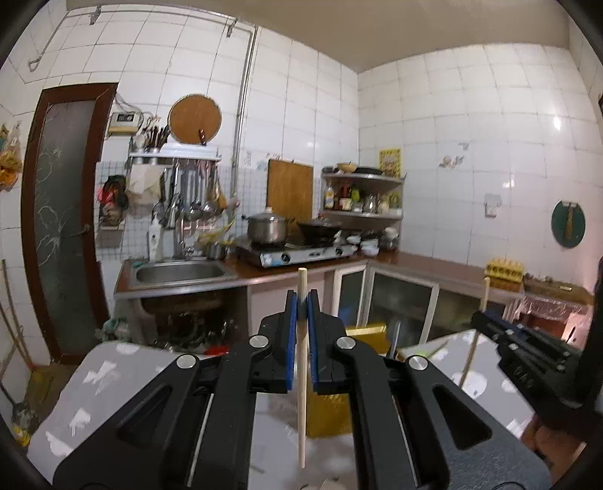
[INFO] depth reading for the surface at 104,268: 104.4 cm
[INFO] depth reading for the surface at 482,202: 138.4 cm
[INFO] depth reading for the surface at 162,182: 117.8 cm
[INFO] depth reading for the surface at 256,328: 114.9 cm
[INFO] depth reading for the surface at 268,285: 117.1 cm
